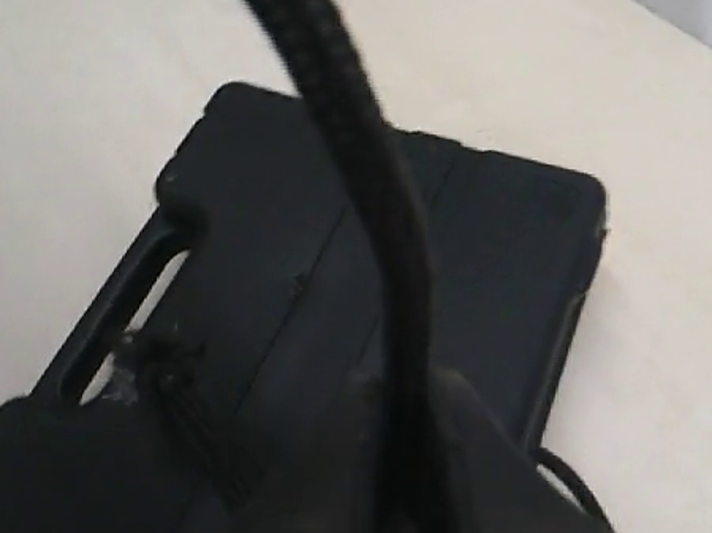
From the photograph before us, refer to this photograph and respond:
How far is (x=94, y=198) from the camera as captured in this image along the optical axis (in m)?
0.483

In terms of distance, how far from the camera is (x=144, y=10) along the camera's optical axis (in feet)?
1.896

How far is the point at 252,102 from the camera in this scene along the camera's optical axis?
41.0cm

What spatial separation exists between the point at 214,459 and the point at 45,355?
0.162 metres

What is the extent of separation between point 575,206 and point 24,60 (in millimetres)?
413

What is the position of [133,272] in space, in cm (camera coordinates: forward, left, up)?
(38.8, 10.9, -0.3)

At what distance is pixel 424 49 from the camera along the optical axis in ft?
1.726

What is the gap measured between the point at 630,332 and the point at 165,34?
1.244 ft

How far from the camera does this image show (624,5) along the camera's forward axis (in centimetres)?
53.3

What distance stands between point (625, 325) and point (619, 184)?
94 mm

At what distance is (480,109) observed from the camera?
491mm

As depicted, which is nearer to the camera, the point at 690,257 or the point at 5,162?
the point at 690,257

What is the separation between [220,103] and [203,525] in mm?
216

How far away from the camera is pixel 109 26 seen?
572 millimetres

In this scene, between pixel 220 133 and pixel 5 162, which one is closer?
pixel 220 133

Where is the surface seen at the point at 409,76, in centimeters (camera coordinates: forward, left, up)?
(51.3, -3.5, 12.6)

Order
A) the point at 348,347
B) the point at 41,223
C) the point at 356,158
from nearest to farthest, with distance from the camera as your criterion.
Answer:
the point at 356,158 → the point at 348,347 → the point at 41,223

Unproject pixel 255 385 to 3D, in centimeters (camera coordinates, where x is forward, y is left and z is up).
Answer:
(32.5, 4.1, -4.9)

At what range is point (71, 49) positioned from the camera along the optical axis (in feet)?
1.843

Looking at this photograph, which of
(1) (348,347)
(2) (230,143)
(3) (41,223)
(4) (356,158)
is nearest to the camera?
(4) (356,158)

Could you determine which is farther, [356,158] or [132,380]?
[132,380]

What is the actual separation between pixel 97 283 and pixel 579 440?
0.273 metres

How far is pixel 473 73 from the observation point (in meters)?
0.508
